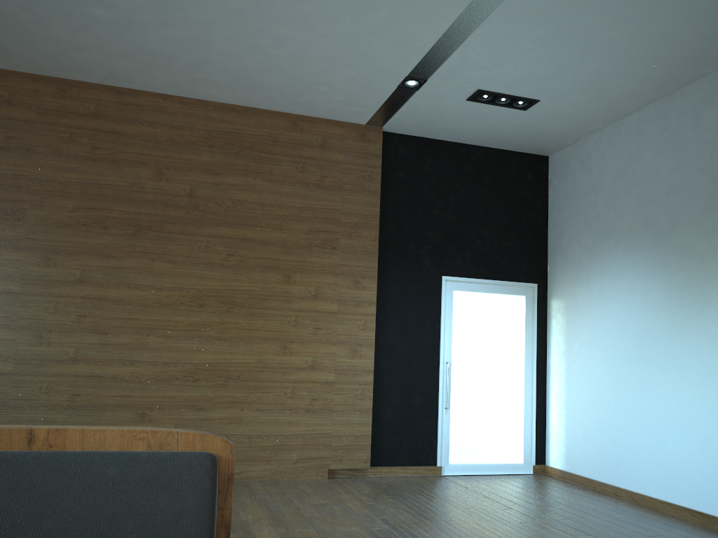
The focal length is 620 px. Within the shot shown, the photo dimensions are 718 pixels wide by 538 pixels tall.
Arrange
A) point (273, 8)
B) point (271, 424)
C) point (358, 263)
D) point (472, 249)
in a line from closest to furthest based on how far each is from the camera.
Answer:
point (273, 8) → point (271, 424) → point (358, 263) → point (472, 249)

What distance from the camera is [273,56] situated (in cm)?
522

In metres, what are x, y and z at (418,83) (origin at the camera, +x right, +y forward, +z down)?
(0.54, 5.61, -1.94)

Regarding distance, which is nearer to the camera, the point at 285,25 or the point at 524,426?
the point at 285,25

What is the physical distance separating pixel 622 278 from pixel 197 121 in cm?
445

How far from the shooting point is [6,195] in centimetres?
559

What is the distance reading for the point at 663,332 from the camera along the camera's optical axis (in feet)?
18.1

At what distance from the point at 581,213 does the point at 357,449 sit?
137 inches

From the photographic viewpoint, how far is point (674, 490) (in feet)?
17.3

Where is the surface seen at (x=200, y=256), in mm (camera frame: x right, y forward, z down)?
(-1543, 6035, -398)

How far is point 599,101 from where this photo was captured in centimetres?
585

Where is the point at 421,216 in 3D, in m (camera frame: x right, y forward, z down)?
(0.69, 6.87, -0.90)

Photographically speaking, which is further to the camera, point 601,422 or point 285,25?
point 601,422

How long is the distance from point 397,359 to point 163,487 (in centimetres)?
603

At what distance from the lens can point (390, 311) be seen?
21.9ft

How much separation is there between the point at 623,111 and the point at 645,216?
1079 mm

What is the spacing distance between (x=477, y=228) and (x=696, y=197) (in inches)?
92.5

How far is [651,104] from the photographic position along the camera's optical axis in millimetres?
5846

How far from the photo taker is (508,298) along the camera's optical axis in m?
7.13

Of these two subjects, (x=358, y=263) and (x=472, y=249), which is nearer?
(x=358, y=263)

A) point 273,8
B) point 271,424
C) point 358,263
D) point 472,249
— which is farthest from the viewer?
point 472,249

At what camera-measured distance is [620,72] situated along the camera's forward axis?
17.3ft

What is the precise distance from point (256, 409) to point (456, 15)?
12.8ft
